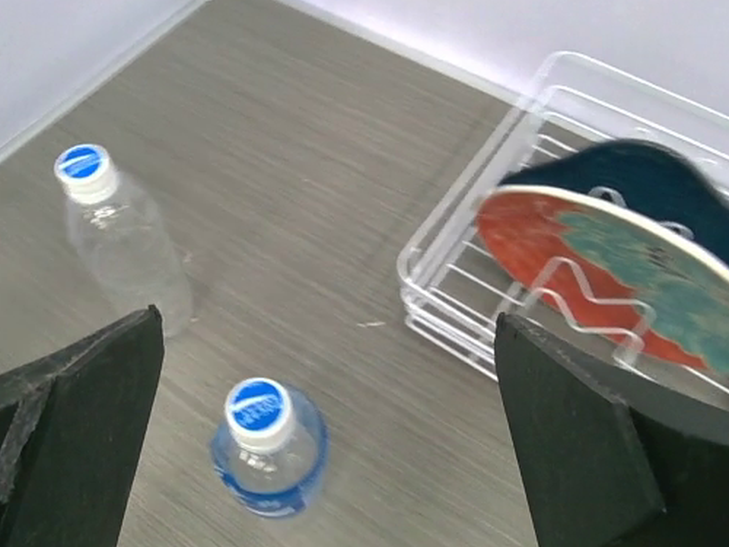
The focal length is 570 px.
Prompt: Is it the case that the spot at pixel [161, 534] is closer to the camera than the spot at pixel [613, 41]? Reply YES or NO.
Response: YES

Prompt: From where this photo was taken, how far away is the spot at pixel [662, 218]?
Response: roughly 48.5 cm

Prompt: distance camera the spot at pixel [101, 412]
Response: roughly 10.9 cm

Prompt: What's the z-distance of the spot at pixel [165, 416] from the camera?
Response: roughly 46.4 cm

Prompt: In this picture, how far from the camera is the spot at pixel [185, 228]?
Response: roughly 55.5 cm

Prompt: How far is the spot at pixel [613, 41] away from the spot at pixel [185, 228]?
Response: roughly 47.0 cm

